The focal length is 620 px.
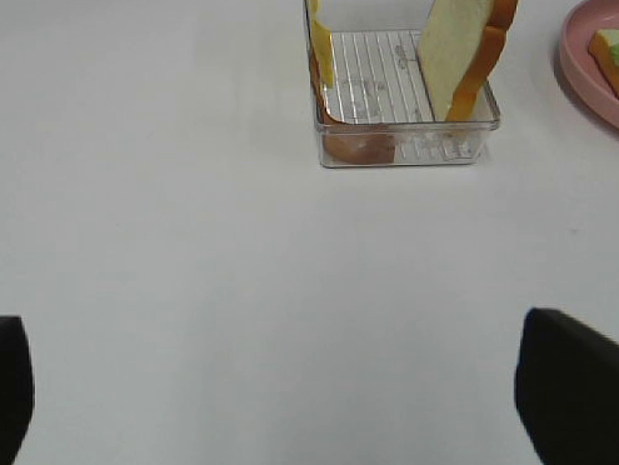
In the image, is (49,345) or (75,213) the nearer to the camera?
(49,345)

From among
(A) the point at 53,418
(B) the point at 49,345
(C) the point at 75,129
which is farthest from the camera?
(C) the point at 75,129

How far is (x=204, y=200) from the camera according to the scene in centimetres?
45.1

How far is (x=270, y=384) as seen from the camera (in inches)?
14.54

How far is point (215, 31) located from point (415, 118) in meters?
0.21

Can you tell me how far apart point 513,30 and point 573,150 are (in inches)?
6.22

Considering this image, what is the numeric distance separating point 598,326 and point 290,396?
0.652ft

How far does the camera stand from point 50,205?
1.442 feet

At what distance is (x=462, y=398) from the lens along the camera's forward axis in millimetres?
372

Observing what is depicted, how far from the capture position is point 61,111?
0.50 m

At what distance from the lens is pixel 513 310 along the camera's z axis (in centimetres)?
40.9

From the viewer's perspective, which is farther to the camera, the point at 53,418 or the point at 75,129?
the point at 75,129

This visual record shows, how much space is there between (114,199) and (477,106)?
0.28 metres

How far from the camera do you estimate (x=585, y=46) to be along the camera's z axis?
22.50 inches

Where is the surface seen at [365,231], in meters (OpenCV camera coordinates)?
(0.040, -0.001, 0.441)

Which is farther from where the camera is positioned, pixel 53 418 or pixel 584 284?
pixel 584 284

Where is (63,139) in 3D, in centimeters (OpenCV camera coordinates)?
(-19.6, -7.4, 48.0)

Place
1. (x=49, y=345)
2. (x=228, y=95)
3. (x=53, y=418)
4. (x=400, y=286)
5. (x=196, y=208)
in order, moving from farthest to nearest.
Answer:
(x=228, y=95) → (x=196, y=208) → (x=400, y=286) → (x=49, y=345) → (x=53, y=418)

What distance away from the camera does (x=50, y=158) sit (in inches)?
18.38

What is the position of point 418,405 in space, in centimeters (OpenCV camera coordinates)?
(6.2, 9.9, 36.7)

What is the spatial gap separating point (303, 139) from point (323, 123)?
4.9 centimetres

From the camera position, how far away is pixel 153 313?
39.3cm

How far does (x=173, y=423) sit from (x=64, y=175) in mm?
213
